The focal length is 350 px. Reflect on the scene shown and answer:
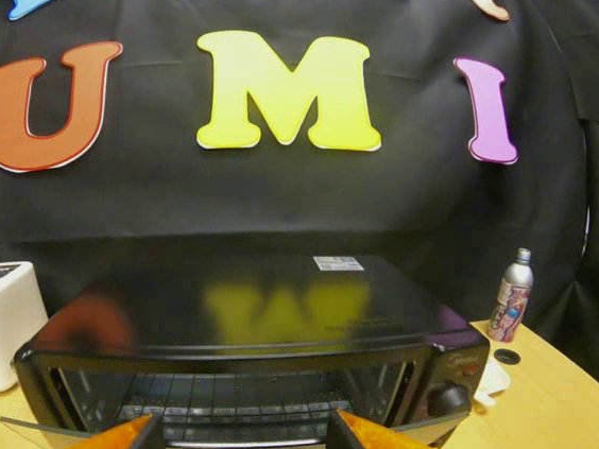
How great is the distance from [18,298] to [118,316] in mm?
324

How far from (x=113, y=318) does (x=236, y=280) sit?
0.113 m

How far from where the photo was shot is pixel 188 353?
0.512 feet

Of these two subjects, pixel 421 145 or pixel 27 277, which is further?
pixel 421 145

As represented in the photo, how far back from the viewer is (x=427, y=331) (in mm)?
192

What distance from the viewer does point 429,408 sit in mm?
184

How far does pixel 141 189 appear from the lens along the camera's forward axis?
52.2 centimetres

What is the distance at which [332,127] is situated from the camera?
58.0cm

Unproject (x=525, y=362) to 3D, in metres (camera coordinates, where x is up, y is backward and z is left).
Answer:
(-0.218, -0.407, -0.369)

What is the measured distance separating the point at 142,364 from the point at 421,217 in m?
0.572

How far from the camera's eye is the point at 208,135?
0.539 metres

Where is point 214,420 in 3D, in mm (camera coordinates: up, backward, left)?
(-197, -247, 71)

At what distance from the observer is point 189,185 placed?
0.538 meters

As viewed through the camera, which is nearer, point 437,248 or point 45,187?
point 45,187

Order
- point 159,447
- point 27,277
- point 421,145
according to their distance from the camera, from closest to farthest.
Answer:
1. point 159,447
2. point 27,277
3. point 421,145

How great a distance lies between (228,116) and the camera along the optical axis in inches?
21.43

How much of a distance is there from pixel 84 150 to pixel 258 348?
53.0cm

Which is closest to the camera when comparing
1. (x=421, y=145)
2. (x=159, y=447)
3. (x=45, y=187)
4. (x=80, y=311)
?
(x=159, y=447)

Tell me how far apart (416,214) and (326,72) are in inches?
13.37

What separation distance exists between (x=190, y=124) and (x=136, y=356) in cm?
48.0

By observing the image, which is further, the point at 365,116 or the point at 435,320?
the point at 365,116

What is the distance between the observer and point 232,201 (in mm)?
553

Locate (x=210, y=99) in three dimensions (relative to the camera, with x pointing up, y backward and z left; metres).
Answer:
(0.250, -0.537, 0.141)
